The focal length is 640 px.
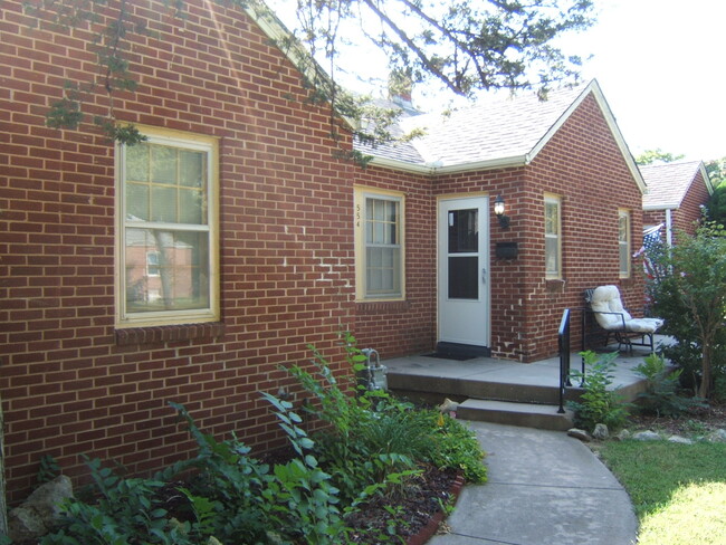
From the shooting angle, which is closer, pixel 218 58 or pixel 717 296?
pixel 218 58

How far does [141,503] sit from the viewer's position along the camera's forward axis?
3594mm

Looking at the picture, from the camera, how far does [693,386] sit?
29.0 feet

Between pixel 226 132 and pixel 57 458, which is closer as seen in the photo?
pixel 57 458

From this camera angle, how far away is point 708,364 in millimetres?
8414

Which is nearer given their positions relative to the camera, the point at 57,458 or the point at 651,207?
the point at 57,458

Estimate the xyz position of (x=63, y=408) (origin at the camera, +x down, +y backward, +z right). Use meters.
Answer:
(0.93, -4.38, -2.06)

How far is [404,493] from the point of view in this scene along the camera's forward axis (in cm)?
475

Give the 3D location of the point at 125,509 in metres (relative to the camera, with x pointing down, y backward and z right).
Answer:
(1.33, -3.58, -1.33)

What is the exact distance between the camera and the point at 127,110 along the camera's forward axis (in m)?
4.79

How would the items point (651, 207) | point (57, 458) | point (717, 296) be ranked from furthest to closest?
point (651, 207) → point (717, 296) → point (57, 458)

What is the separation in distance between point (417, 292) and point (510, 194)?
211cm

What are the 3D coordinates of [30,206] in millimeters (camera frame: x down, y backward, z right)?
(-446, -4270, -2230)

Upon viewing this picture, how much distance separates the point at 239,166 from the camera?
18.0ft

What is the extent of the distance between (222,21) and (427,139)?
6.65 metres

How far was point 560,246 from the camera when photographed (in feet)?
34.6

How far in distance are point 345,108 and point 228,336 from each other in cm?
224

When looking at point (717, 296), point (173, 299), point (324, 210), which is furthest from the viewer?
point (717, 296)

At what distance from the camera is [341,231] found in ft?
20.8

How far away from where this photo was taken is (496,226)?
9.80m

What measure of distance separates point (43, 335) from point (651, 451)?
18.0ft

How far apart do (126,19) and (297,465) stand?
3322 mm

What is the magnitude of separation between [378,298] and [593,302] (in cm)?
378
